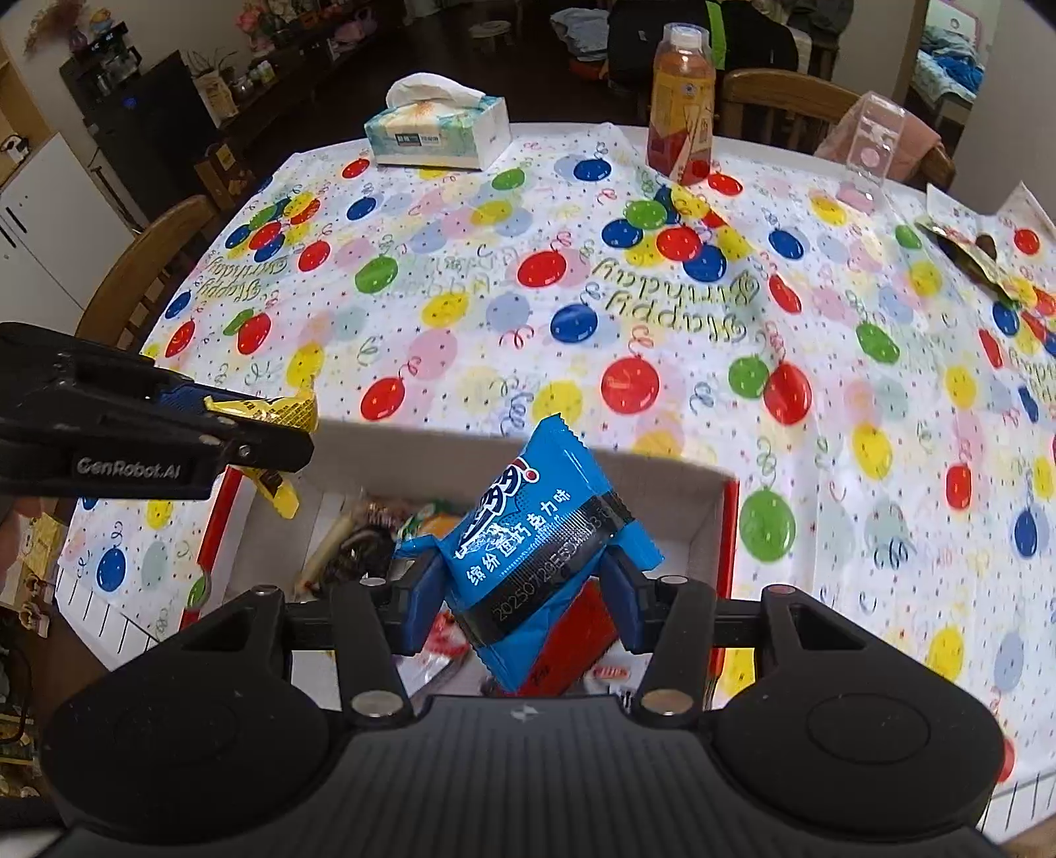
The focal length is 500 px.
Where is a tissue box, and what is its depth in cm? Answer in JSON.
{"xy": [423, 132], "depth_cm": 48.4}
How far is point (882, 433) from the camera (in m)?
0.315
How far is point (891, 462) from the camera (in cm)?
30.4
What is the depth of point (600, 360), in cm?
37.8
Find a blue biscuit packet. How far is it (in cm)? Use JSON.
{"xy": [522, 555], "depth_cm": 13.6}
